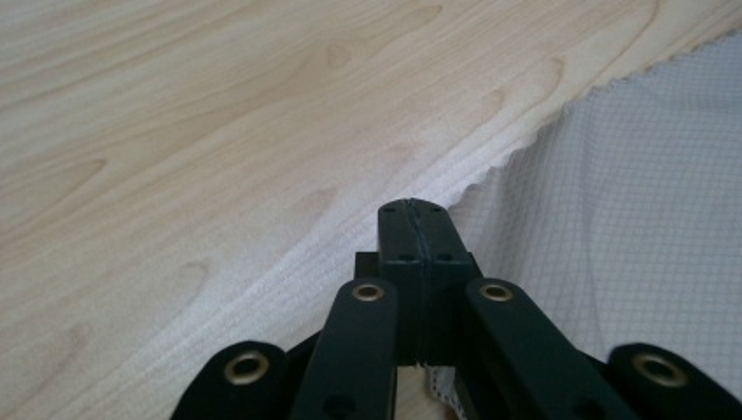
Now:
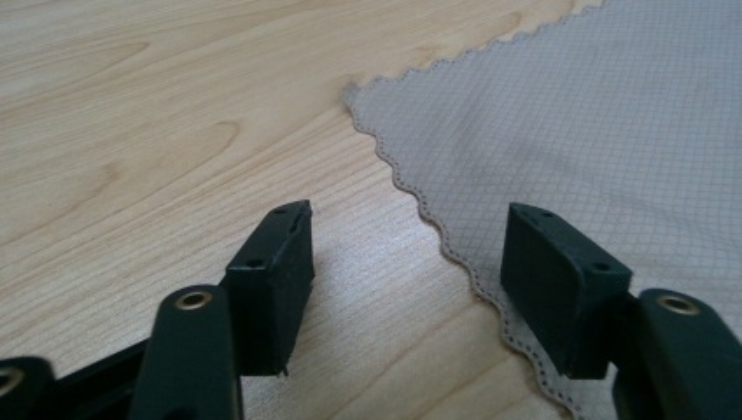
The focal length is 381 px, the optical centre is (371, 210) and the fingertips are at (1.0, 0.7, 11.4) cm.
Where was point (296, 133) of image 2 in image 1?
[267, 275]
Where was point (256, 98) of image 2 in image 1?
[222, 230]
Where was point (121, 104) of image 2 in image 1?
[82, 246]
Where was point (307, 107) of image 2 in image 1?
[277, 239]
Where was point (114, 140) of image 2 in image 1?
[77, 296]
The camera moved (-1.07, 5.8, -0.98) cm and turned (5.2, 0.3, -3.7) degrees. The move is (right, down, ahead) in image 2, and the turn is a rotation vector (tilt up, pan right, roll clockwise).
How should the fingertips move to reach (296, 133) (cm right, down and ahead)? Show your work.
Same point in image 1: (267, 275)
Lens distortion: small
With the camera's turn undone = (267, 275) rotated by (-5.2, -0.3, 3.7) degrees = (258, 304)
Shift in y = 304 - 133 = 171 px
Pixels from centre = 304 - 210 = 94 px
Depth = (focal length · move down - pixels from centre · move ahead) / shift = (381 · 5.8 - 94 · (-0.98)) / 171 = (2209.8 - (-92.12)) / 171 = 2301.92 / 171 = 13.5 cm
Right of the camera = (x - centre x) · depth / focal length = (296 - 371) · 13.5 / 381 = -2.7 cm
Down from the camera = (y - centre y) · depth / focal length = (133 - 210) · 13.5 / 381 = -2.7 cm
Offset = (right, down, depth) - fingertips = (-2.7, -2.7, 13.5) - (1.0, 0.7, 11.4) = (-3.7, -3.4, 2.1) cm
Between the fingers? no
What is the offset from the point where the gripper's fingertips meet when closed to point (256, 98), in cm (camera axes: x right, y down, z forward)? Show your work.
Same point in image 1: (222, 230)
Lens distortion: small
With the camera's turn undone = (222, 230) rotated by (-5.2, -0.3, 3.7) degrees = (216, 255)
Shift in y = 255 - 98 = 157 px
Pixels from centre = 255 - 210 = 45 px
Depth = (focal length · move down - pixels from centre · move ahead) / shift = (381 · 5.8 - 45 · (-0.98)) / 157 = (2209.8 - (-44.1)) / 157 = 2253.9 / 157 = 14.4 cm
Right of the camera = (x - centre x) · depth / focal length = (256 - 371) · 14.4 / 381 = -4.3 cm
Down from the camera = (y - centre y) · depth / focal length = (98 - 210) · 14.4 / 381 = -4.2 cm
Offset = (right, down, depth) - fingertips = (-4.3, -4.2, 14.4) - (1.0, 0.7, 11.4) = (-5.3, -4.9, 3.0) cm
Between the fingers? no
